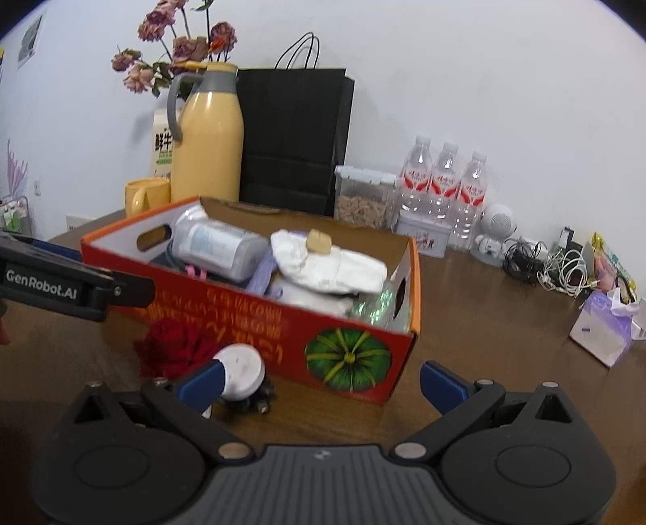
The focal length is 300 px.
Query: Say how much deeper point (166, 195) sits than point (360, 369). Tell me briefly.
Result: About 30.1cm further away.
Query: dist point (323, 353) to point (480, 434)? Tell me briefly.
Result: My estimate is 14.9cm.
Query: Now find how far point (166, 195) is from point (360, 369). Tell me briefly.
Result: Close to 50.3cm.
